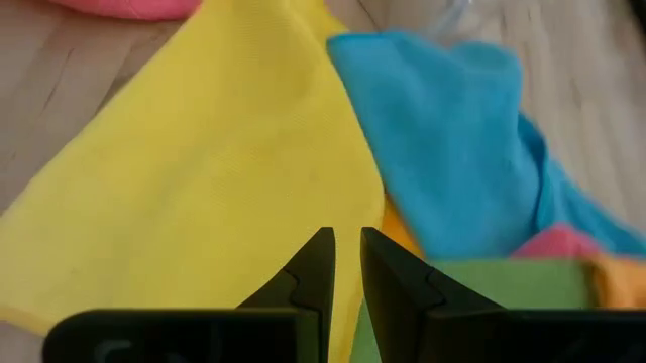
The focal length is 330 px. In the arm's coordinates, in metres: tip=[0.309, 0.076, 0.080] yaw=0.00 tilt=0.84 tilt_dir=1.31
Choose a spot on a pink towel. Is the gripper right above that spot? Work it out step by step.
Pink towel: at (559, 242)
Going straight down, the gripper lands at: (296, 282)
Error right in the image ≈ 0.166 m
Error up in the image ≈ 0.027 m
Image right, in the arm's axes = (cos(yaw), sin(yaw)) = (cos(0.00), sin(0.00)) = (1.000, 0.000)
Image up, in the arm's axes = (-sin(yaw), cos(yaw)) = (0.000, 1.000)
Move = error right × image right + error up × image up = 0.166 × (1.000, 0.000) + 0.027 × (0.000, 1.000) = (0.166, 0.027) m
Target = tip + move = (0.309, 0.076) + (0.166, 0.027) = (0.475, 0.103) m
Distance to move = √(0.166² + 0.027²) = 0.168 m
Lined up (within 0.02 m)? 0.168 ≥ 0.02, so no
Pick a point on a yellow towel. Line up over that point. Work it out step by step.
Yellow towel: at (218, 162)
Going straight down, the gripper lands at: (296, 282)
Error right in the image ≈ -0.051 m
Error up in the image ≈ 0.063 m
Image right, in the arm's axes = (cos(yaw), sin(yaw)) = (cos(0.00), sin(0.00)) = (1.000, 0.000)
Image up, in the arm's axes = (-sin(yaw), cos(yaw)) = (0.000, 1.000)
Move = error right × image right + error up × image up = -0.051 × (1.000, 0.000) + 0.063 × (0.000, 1.000) = (-0.051, 0.063) m
Target = tip + move = (0.309, 0.076) + (-0.051, 0.063) = (0.258, 0.139) m
Distance to move = √((-0.051)² + 0.063²) = 0.081 m
Lined up before moving (within 0.02 m)? 0.081 ≥ 0.02, so no
